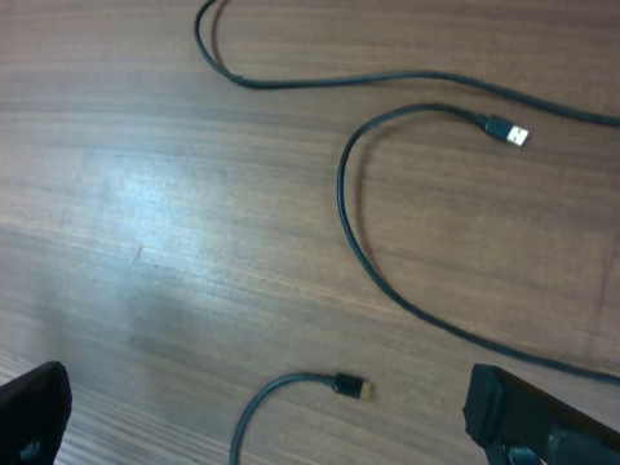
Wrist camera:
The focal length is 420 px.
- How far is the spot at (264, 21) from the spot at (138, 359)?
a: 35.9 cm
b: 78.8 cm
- a
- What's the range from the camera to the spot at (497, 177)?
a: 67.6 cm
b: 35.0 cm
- b
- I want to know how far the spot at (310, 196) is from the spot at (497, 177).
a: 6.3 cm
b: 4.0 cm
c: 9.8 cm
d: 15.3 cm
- d
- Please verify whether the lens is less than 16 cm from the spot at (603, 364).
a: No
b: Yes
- a
